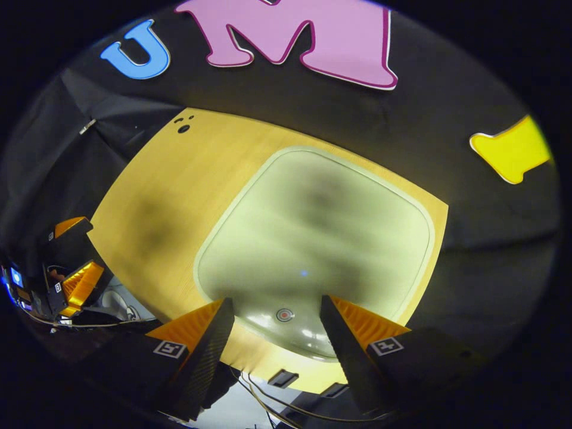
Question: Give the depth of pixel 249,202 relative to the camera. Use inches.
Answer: 7.5 in.

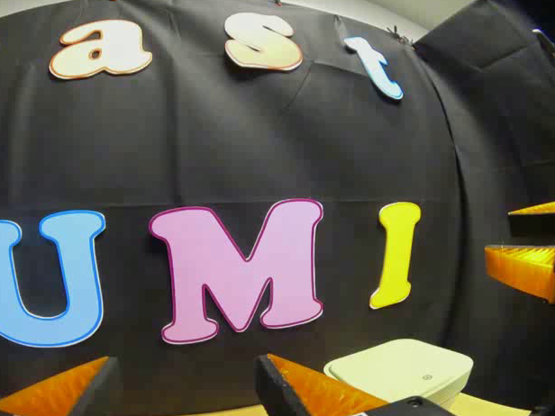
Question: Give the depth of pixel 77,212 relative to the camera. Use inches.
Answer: 15.9 in.

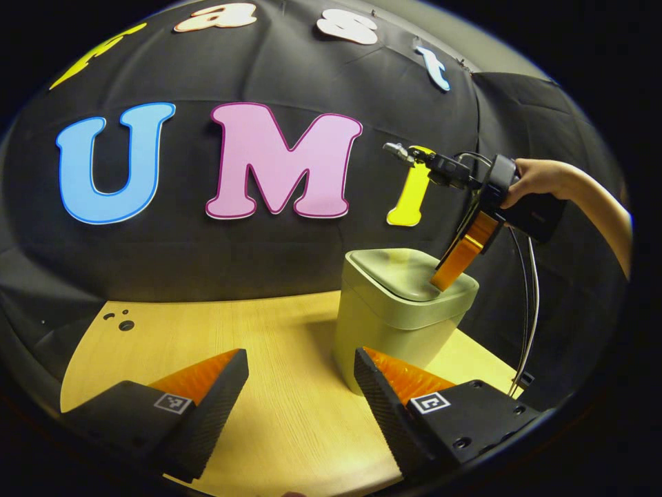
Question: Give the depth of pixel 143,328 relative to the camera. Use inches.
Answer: 15.4 in.

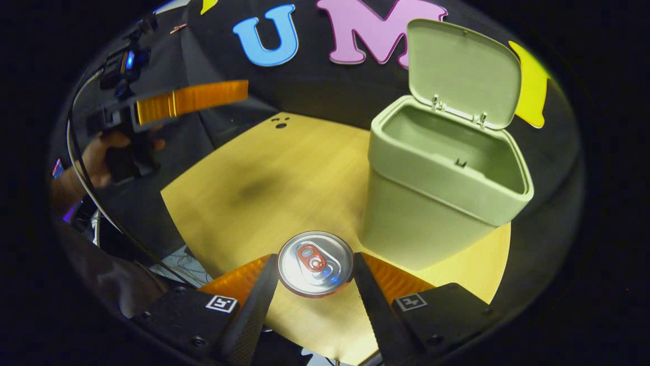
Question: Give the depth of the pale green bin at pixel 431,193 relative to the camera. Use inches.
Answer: 6.0 in.

